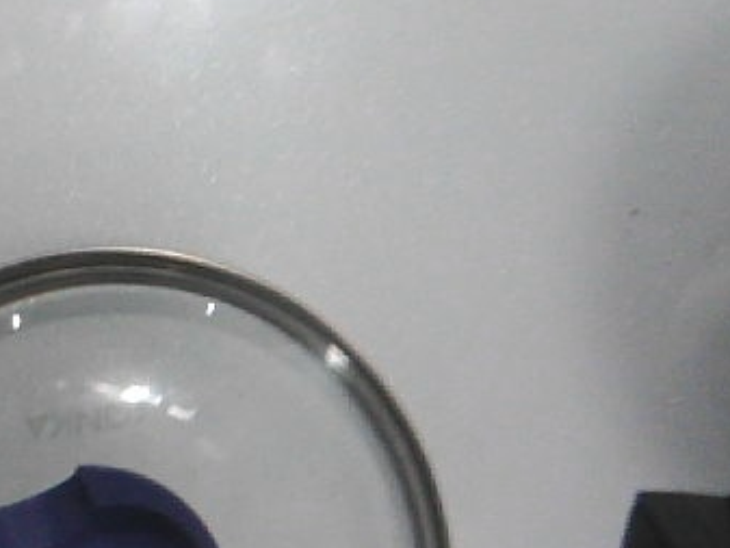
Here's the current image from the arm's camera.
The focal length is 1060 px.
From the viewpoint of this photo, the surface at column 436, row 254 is 293 millimetres away.
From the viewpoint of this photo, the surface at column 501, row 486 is 282 millimetres away.
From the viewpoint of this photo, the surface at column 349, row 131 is 296 millimetres away.
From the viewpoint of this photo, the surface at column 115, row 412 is 274 millimetres away.
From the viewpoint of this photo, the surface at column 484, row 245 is 294 millimetres away.
